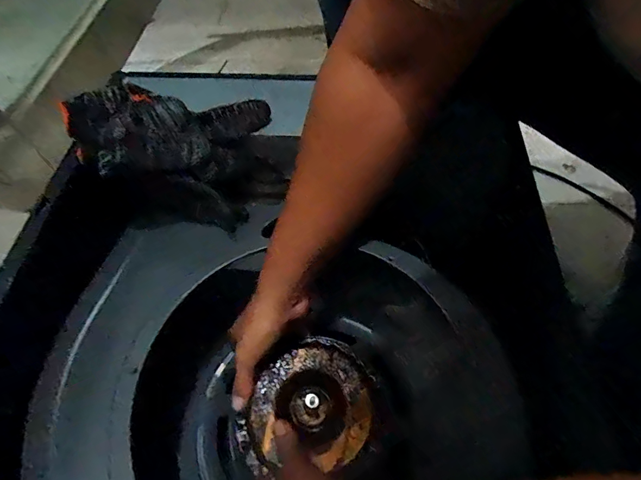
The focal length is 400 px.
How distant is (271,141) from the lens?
1.182 feet

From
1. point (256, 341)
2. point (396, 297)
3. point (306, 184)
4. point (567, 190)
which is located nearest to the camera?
point (306, 184)

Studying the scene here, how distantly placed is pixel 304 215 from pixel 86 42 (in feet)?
2.649

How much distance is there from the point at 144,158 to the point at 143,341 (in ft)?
0.502

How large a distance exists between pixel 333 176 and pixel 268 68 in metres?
0.977

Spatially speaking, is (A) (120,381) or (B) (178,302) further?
(B) (178,302)

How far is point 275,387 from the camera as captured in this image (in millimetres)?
376

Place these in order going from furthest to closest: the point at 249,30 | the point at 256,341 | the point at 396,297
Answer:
the point at 249,30
the point at 396,297
the point at 256,341

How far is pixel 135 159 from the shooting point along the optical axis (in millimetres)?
322

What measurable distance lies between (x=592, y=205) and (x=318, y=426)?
61.3cm

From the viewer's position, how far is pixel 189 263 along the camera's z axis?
38.1cm

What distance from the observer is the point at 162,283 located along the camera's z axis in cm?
36.4

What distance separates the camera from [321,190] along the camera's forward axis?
1.025ft

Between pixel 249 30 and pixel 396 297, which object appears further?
pixel 249 30

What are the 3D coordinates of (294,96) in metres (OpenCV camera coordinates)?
(-0.025, -0.137, 0.378)

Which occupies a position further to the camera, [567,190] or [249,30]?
[249,30]

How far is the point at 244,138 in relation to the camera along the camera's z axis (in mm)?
354

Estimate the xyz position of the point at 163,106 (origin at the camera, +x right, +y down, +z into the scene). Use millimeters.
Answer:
(-130, -111, 329)

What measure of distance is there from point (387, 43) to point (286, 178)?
0.168 m

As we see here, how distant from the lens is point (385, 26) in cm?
23.9

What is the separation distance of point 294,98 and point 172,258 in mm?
192

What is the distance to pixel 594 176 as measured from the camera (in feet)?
2.231

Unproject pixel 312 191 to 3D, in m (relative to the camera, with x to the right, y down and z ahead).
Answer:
(-0.006, -0.038, 0.313)
